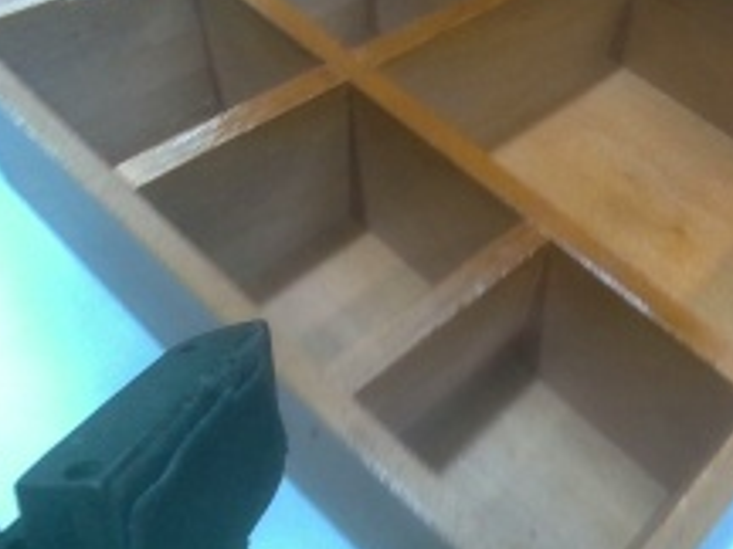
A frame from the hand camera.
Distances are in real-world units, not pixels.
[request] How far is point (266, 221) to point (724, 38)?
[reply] 0.162 meters
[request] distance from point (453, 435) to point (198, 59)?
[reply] 0.134 meters
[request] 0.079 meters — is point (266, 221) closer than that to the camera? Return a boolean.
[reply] false
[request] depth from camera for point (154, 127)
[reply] 0.235 meters
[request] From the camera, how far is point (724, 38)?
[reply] 0.231 meters
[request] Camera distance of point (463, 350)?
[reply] 0.157 meters
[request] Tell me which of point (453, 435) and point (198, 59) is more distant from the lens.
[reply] point (198, 59)
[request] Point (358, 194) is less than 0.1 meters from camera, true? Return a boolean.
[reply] false
